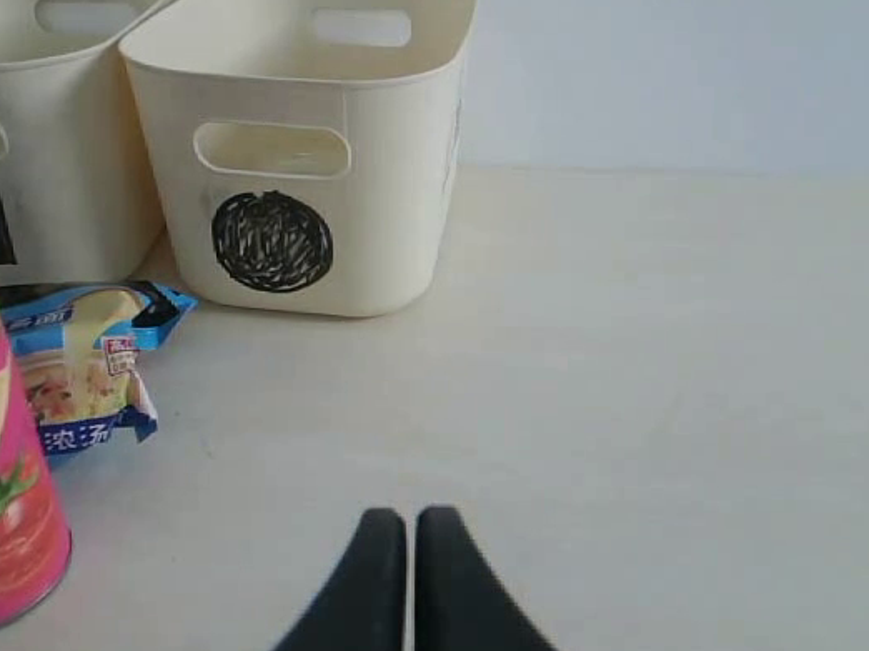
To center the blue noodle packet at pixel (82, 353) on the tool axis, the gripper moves 14.2 centimeters left and 5.4 centimeters down.
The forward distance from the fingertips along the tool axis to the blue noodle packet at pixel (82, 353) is 22.9 centimeters.
